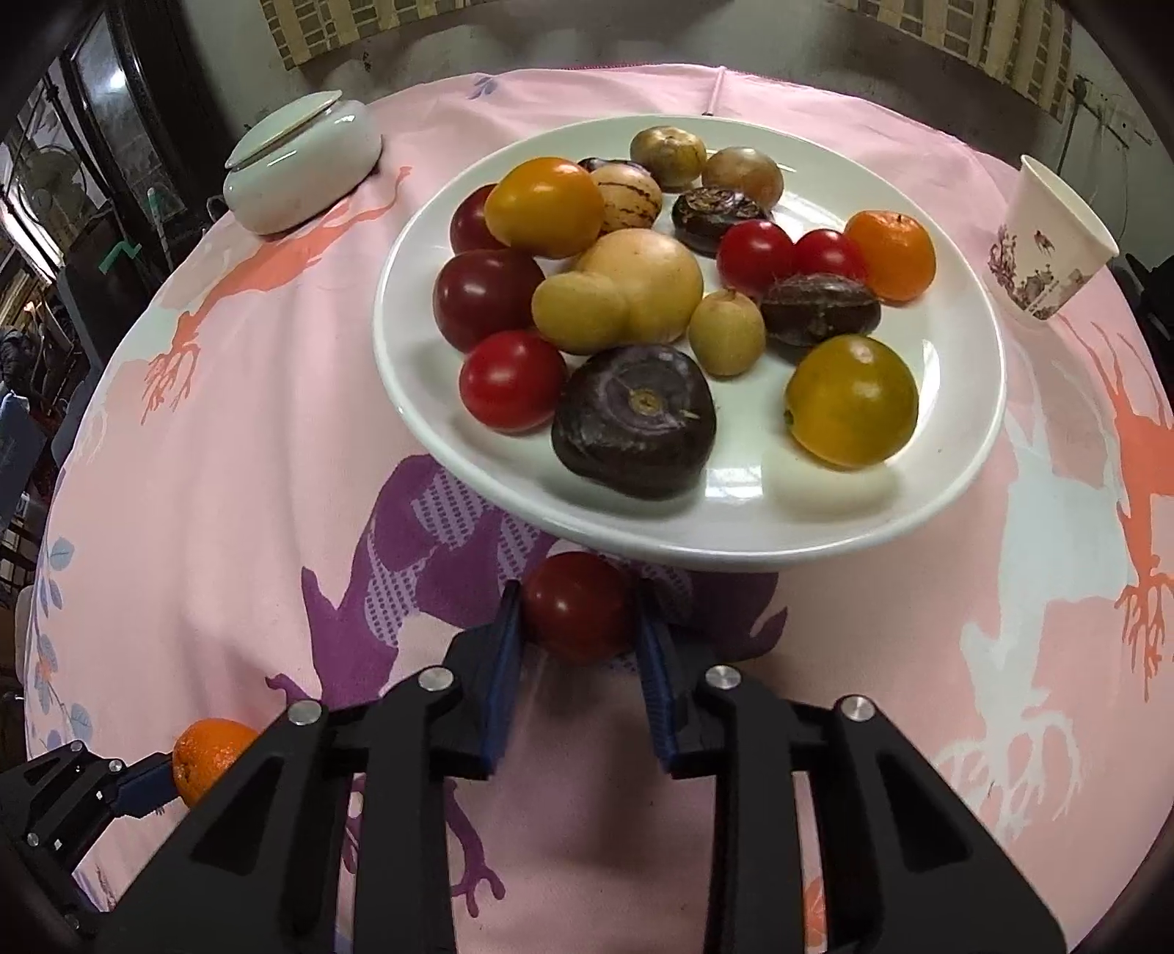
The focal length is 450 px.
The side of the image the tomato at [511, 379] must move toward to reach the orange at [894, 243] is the right.
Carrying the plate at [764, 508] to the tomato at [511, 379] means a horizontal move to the left in the frame.
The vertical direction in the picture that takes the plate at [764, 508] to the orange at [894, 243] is up.
